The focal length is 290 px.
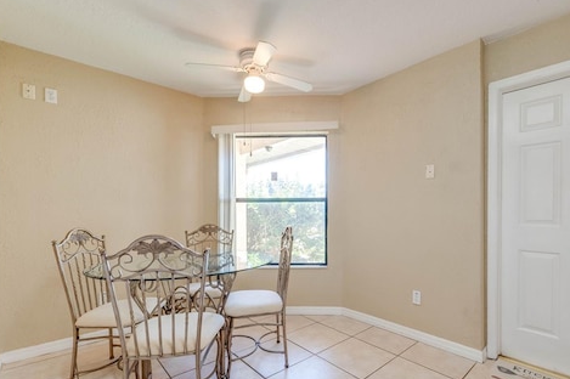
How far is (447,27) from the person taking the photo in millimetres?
2001

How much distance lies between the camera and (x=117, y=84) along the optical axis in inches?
118

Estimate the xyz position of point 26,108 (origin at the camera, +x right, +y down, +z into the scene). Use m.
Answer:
(-1.97, -0.60, 2.57)

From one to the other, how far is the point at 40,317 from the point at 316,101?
3132mm

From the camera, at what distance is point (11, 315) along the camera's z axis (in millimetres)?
2385

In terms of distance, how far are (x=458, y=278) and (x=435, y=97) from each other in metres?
1.48

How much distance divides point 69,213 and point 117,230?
0.37 metres

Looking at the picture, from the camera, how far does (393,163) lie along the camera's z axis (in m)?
2.64

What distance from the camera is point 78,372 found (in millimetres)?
2096

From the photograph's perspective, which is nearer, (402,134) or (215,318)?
(215,318)

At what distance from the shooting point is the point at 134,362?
1.80 m

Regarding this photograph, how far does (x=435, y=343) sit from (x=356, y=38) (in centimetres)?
247

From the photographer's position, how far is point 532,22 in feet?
6.21

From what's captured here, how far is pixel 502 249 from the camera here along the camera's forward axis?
1997 mm

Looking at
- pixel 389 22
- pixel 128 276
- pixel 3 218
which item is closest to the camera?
pixel 128 276

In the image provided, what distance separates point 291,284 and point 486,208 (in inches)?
80.6

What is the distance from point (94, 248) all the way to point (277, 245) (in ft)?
5.54

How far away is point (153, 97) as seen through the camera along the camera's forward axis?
126 inches

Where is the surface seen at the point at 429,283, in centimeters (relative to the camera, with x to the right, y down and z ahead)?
(123, 80, 227)

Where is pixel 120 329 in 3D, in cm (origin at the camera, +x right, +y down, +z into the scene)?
(-81, 71, 151)

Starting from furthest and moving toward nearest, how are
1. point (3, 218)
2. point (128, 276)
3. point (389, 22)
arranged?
1. point (3, 218)
2. point (389, 22)
3. point (128, 276)

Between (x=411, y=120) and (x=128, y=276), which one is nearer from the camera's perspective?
(x=128, y=276)

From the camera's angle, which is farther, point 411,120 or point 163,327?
point 411,120
